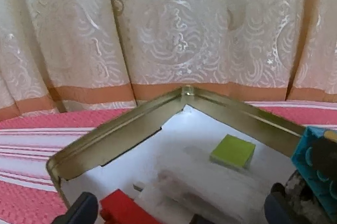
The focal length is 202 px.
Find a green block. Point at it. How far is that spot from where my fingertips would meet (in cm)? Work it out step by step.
Where the fingertips would meet: pixel (179, 189), depth ~ 13.1 cm
Green block: pixel (232, 150), depth ~ 17.8 cm
Ahead = object depth - fingertip depth = 17.8 - 13.1 = 4.7 cm
Right of the fingertips ~ 4.8 cm
Down from the fingertips ~ -2.2 cm
Straight-line distance = sqrt(ahead**2 + right**2 + down**2) = sqrt(4.7**2 + 4.8**2 + (-2.2)**2) = 7.1 cm
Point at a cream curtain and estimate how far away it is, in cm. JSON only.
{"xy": [154, 11], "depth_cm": 23.5}
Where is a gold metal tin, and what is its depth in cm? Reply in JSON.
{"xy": [134, 123], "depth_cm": 21.9}
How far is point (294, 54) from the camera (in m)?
0.275
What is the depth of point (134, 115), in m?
0.216
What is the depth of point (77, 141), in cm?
16.8
